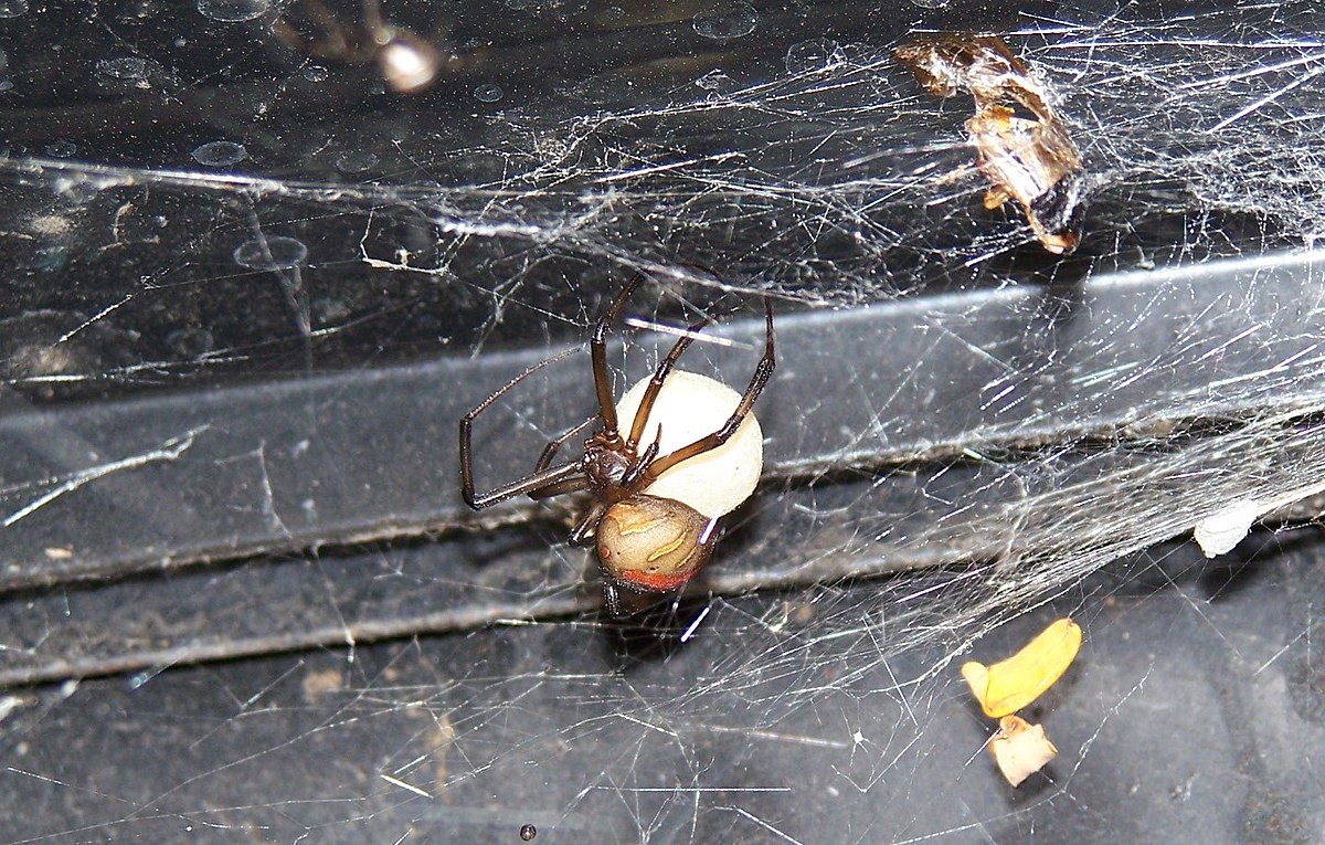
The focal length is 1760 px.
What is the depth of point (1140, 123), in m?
0.124
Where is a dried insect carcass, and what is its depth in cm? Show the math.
Position in the image: (1007, 133)
Edge pixels: (943, 34), (1076, 241)
Apparent size = sqrt((1076 - 943)**2 + (241 - 34)**2) = 246 px
Actual size ~ 1.7 cm
Distance = focal length * actual size / apparent size = 1760 * 1.7 / 246 = 12.2 cm
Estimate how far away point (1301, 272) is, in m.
0.139
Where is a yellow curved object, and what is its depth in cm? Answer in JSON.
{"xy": [1025, 671], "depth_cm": 13.5}
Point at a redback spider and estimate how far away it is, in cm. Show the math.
Position in the image: (645, 483)
Edge pixels: (476, 509), (773, 366)
Apparent size = sqrt((773 - 476)**2 + (509 - 366)**2) = 330 px
Actual size ~ 2.4 cm
Distance = focal length * actual size / apparent size = 1760 * 2.4 / 330 = 12.8 cm
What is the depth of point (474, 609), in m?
0.147
